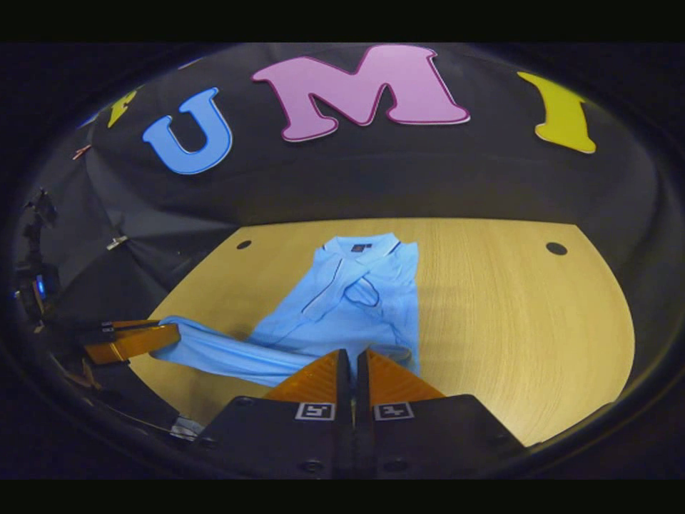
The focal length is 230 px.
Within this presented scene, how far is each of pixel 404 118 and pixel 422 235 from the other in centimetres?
33.9

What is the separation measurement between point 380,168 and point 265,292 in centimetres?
44.4

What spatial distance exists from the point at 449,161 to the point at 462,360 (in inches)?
18.16

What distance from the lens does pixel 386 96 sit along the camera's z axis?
336mm

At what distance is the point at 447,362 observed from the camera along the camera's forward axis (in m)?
0.288

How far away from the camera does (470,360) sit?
0.910 ft

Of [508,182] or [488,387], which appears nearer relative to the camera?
[488,387]

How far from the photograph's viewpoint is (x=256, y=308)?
499 millimetres

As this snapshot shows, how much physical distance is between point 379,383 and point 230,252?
81.6 centimetres

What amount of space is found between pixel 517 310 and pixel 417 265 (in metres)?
0.245

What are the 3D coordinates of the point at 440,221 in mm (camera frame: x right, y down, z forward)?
(282, -117, 604)

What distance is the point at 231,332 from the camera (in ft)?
1.483

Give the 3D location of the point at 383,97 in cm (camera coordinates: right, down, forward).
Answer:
(7.8, -36.2, 34.1)

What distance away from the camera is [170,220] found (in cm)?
76.7

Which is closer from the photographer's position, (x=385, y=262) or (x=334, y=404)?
(x=334, y=404)

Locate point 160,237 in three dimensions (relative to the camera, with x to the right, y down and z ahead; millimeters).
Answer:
(-826, -107, 783)

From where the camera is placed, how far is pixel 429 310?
379 mm

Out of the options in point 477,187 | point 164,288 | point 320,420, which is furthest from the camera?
point 164,288

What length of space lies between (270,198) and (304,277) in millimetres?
302

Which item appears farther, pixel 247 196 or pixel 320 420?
pixel 247 196

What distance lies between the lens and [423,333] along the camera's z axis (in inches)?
13.60

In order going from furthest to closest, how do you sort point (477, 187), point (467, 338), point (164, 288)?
1. point (164, 288)
2. point (477, 187)
3. point (467, 338)

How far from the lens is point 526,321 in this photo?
29.3cm
